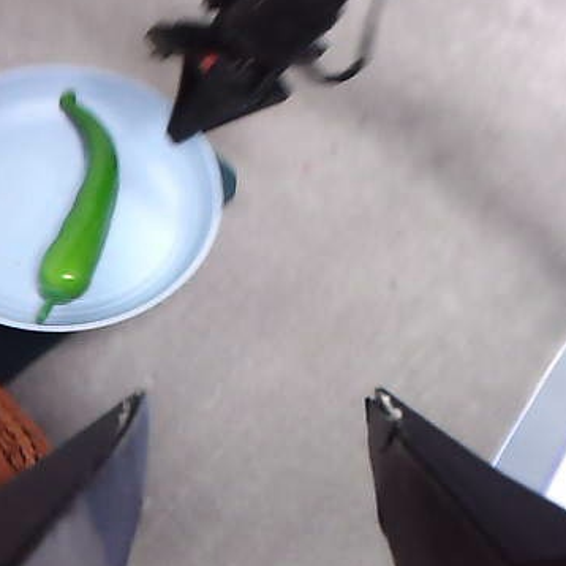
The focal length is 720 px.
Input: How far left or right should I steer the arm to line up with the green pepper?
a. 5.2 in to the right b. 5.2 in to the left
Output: b.
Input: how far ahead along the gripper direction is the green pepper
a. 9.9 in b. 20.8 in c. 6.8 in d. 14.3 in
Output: d.
